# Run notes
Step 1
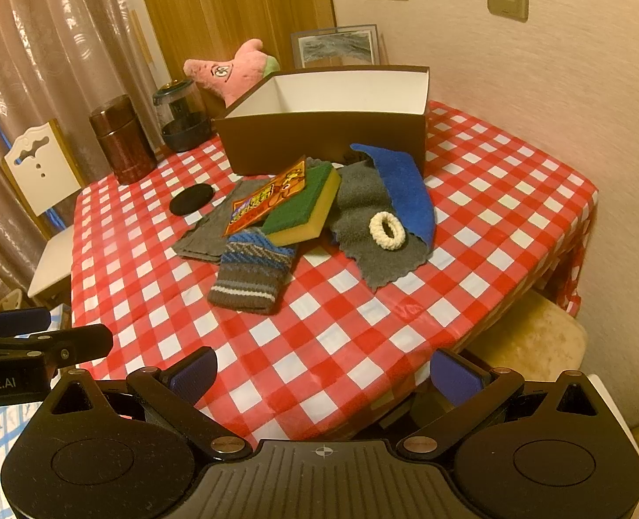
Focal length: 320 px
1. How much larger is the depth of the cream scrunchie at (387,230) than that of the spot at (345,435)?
The depth offset of the cream scrunchie at (387,230) relative to the spot at (345,435) is 12.5 cm.
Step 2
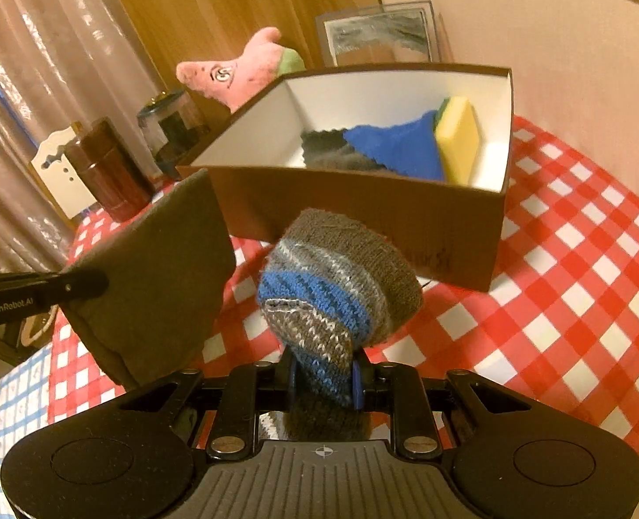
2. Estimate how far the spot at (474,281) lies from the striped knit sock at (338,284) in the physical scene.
Between the striped knit sock at (338,284) and the spot at (474,281), the distance is 18.5 cm.
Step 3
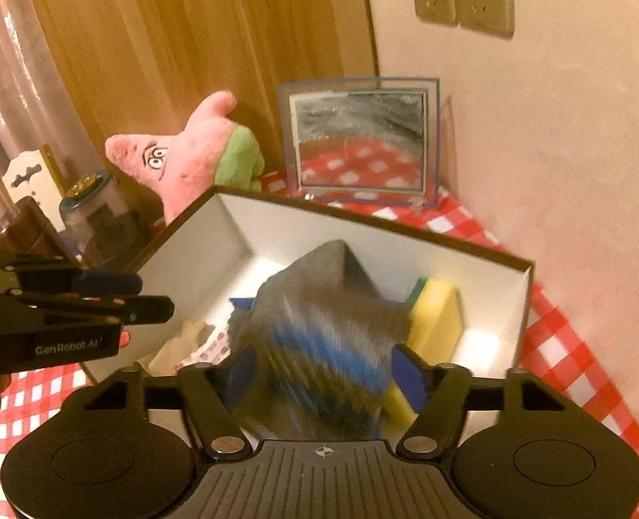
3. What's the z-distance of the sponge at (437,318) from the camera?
The sponge at (437,318) has a depth from the camera of 24.2 cm.
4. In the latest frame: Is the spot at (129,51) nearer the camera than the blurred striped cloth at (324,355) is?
Nope
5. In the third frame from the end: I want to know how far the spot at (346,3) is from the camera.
The spot at (346,3) is at a depth of 70.4 cm.
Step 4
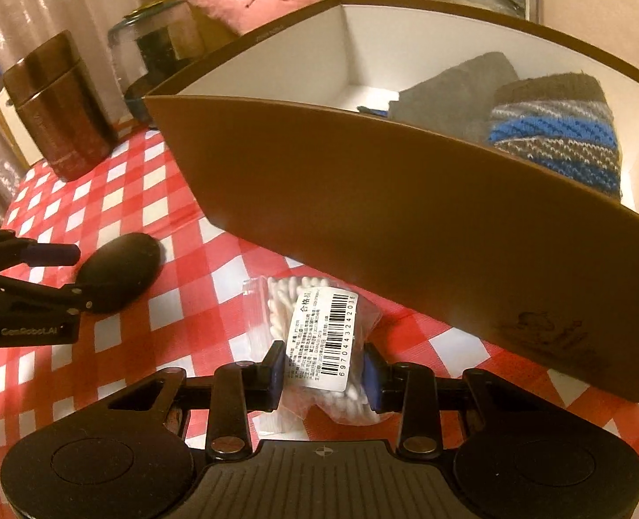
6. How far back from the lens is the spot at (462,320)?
In camera coordinates, the spot at (462,320) has a depth of 16.2 cm.
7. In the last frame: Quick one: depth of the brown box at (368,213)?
The distance between the lens and the brown box at (368,213) is 13.6 cm.
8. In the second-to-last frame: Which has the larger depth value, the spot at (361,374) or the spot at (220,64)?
Between the spot at (361,374) and the spot at (220,64), the object deeper in the scene is the spot at (220,64).
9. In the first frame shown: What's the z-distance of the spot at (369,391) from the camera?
Measured from the camera, the spot at (369,391) is 28.7 cm away.
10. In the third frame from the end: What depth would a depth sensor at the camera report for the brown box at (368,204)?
The brown box at (368,204) sits 25.0 cm from the camera.
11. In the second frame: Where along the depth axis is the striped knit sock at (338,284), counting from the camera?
As far as I can tell, the striped knit sock at (338,284) is 12.5 cm from the camera.
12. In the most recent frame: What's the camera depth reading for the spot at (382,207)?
The camera sees the spot at (382,207) at a depth of 12.9 cm.
